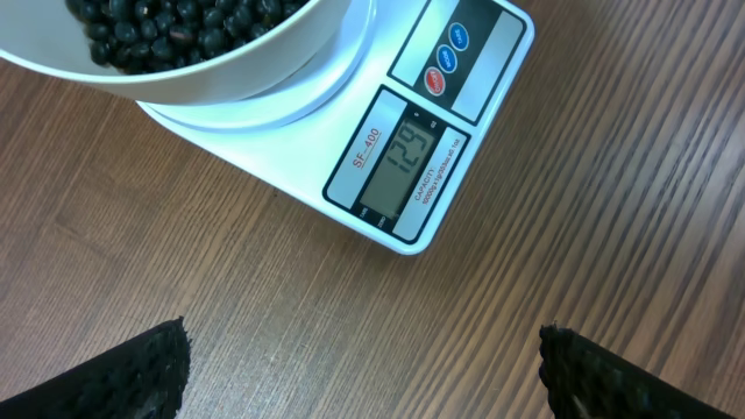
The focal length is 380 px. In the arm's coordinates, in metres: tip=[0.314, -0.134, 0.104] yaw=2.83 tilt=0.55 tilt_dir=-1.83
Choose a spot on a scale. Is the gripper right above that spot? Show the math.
Scale: pixel (408, 164)
Going straight down, the gripper lands at: (378, 290)
Error right in the image ≈ 0.015 m
Error up in the image ≈ 0.068 m
Image right, in the arm's axes = (cos(yaw), sin(yaw)) = (cos(2.83), sin(2.83)) = (-0.952, 0.307)
Image up, in the arm's axes = (-sin(yaw), cos(yaw)) = (-0.307, -0.952)
Move = error right × image right + error up × image up = 0.015 × (-0.952, 0.307) + 0.068 × (-0.307, -0.952) = (-0.035, -0.060) m
Target = tip + move = (0.314, -0.134) + (-0.035, -0.060) = (0.279, -0.194) m
Distance to move = √((-0.035)² + (-0.060)²) = 0.069 m
Lined up (within 0.02 m)? 0.069 ≥ 0.02, so no
